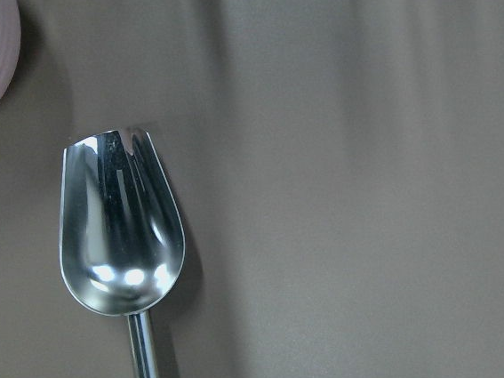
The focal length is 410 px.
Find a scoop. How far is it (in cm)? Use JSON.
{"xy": [122, 234], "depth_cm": 31.9}
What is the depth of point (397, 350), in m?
0.345
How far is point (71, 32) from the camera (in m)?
0.338
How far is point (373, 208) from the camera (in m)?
0.338
